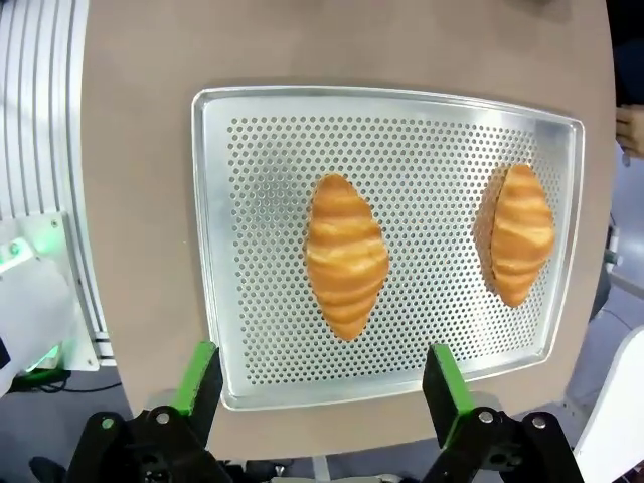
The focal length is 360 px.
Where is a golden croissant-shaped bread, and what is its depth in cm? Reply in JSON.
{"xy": [347, 256], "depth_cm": 28.0}
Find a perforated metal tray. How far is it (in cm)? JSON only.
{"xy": [421, 153], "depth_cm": 31.3}
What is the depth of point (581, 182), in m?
0.338
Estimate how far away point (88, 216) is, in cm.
28.4
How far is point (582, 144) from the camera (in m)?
0.325
